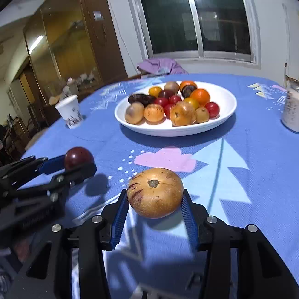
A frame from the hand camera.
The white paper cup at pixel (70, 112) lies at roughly 348 mm from the camera.
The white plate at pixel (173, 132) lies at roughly 196 mm from the camera.
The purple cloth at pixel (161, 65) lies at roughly 999 mm from the camera.
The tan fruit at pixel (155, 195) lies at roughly 103 mm from the camera.
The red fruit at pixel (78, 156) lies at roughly 146 mm from the camera.
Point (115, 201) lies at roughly 169 mm from the camera.
